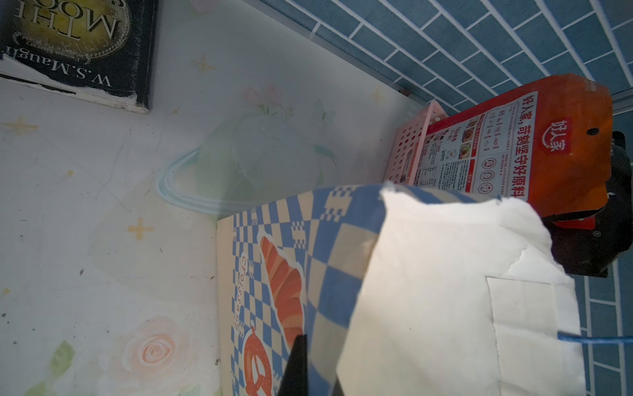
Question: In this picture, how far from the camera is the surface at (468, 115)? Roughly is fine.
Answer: The depth is 14in.

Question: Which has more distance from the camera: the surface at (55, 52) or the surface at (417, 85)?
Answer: The surface at (417, 85) is deeper.

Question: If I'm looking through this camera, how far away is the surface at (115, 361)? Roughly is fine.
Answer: 9in.

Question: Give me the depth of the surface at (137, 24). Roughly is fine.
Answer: 10in.

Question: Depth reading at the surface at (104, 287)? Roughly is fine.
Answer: Roughly 9in from the viewpoint.

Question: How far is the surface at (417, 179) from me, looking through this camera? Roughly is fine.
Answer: I'd say 15in.

